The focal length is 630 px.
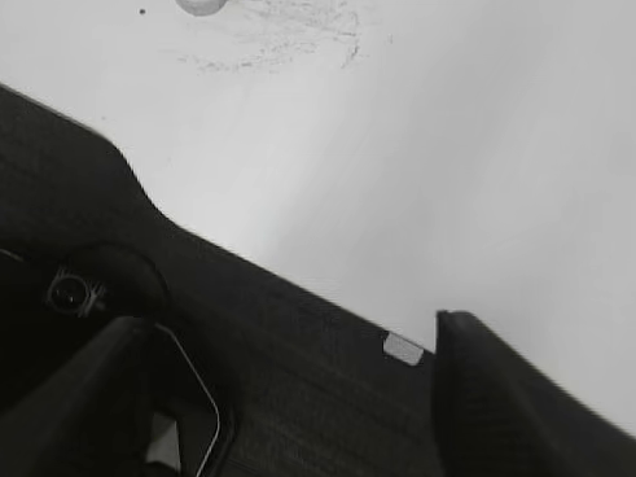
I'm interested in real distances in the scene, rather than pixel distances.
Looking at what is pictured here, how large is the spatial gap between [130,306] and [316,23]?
682 millimetres

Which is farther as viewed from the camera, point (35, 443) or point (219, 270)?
point (219, 270)

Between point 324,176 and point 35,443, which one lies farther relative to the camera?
point 324,176

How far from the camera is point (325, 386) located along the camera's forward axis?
0.923 metres

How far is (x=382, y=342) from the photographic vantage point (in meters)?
0.931

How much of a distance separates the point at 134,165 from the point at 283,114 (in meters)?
0.079

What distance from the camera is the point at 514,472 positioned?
86 millimetres

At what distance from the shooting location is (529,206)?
324 millimetres

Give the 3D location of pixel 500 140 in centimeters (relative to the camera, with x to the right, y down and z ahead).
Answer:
(9.3, -5.0, 32.6)

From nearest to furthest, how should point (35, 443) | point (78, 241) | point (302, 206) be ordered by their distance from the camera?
point (35, 443) → point (302, 206) → point (78, 241)

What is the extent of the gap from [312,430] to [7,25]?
0.726 m

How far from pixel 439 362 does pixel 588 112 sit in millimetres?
257

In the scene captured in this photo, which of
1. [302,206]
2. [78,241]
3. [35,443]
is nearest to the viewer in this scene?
[35,443]

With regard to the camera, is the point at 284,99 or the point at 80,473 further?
the point at 284,99

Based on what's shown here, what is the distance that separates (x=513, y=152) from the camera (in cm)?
32.6

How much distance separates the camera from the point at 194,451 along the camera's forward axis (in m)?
0.871

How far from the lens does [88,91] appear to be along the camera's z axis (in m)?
0.321

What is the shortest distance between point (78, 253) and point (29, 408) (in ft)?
2.924

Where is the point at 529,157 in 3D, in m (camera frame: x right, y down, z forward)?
(0.107, -0.041, 0.326)

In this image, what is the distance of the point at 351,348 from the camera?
0.930m

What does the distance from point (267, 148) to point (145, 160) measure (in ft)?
0.201

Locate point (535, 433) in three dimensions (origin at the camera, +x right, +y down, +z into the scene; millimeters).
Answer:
(27, 24, 80)

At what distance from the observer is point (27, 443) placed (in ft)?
0.251
